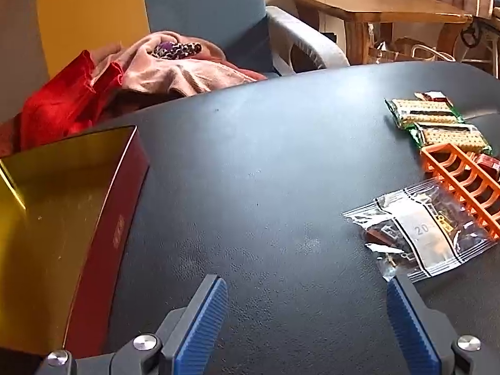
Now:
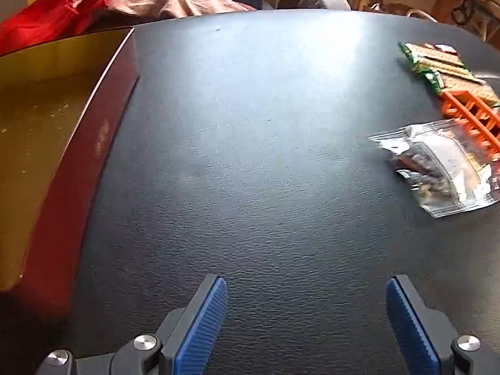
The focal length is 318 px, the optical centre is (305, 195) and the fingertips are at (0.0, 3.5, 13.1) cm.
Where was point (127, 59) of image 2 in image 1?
[136, 153]
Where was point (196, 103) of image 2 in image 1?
[199, 189]
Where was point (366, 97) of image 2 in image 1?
[350, 167]
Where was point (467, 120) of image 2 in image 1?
[444, 177]
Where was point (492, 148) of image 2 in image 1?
[468, 204]
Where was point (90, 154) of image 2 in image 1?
[110, 246]
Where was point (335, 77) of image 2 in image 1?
[322, 148]
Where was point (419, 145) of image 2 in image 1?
[387, 216]
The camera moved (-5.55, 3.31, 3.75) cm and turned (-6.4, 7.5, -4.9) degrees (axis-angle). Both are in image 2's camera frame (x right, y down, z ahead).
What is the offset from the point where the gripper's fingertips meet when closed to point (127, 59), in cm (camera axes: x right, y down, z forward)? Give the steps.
Same point in image 1: (136, 153)
Lens distortion: too large to triangulate
Estimated depth ≈ 24.2 cm
Right of the camera ≈ -16.5 cm
Down from the camera ≈ -12.7 cm
Offset = (right, down, depth) − fingertips = (-16.5, -12.7, 24.2) − (0.0, 3.5, 13.1) = (-16.5, -16.2, 11.1) cm
Between the fingers? no
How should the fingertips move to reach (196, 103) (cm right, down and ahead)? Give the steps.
Same point in image 1: (199, 189)
Lens distortion: significant, but it mostly cancels in the depth
Corrected for the turn = (199, 189) rotated by (6.4, -7.5, 4.9) degrees = (152, 140)
Parallax in x = 152 − 196 = -44 px
Pixels from centre = 152 − 305 = -153 px
Depth = (focal length × move right − pixels from centre × move ahead) / parallax = (318 × (-5.55) − (-153) × 3.75) / (-44) = (-1764.9 − (-573.75)) / (-44) = -1191.15 / (-44) = 27.1 cm
Right of the camera ≈ -9.9 cm
Down from the camera ≈ -8.4 cm
Offset = (right, down, depth) − fingertips = (-9.9, -8.4, 27.1) − (0.0, 3.5, 13.1) = (-9.9, -11.9, 14.0) cm
Between the fingers? no
